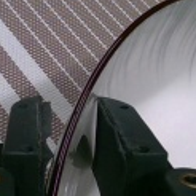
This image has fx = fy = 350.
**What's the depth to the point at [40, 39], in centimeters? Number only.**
20.8

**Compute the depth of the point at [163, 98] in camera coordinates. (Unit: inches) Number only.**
5.7

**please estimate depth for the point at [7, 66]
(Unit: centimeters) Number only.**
18.7

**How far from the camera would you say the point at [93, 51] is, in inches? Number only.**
8.7

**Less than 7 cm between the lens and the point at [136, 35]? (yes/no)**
no

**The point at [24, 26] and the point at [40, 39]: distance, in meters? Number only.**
0.013

